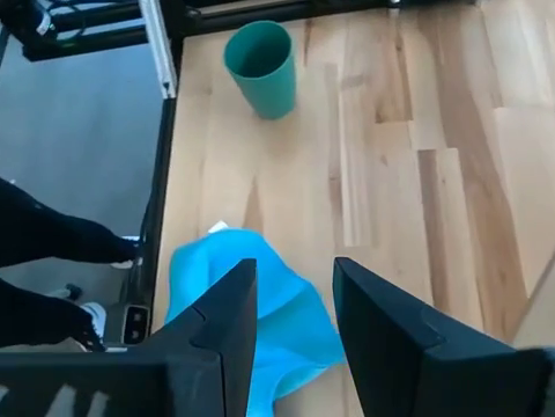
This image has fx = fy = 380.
the point at column 524, row 79 observed depth (centimeters) ... 45.1
the point at column 387, row 45 range from camera (centimeters) ... 50.1
d(the point at column 454, row 395, the point at column 45, row 46) (centimeters) ... 74.5
the point at column 454, row 395 depth from viewpoint (centimeters) ... 5.2
the point at column 256, row 125 or the point at column 341, row 400 in front ... point at column 341, row 400
the point at column 524, row 79 to the point at column 341, row 400 dist (centimeters) ... 41.9
the point at column 45, row 46 distance from viewpoint (centimeters) ... 60.2
the point at column 362, row 205 depth (from camera) (centimeters) ... 43.9
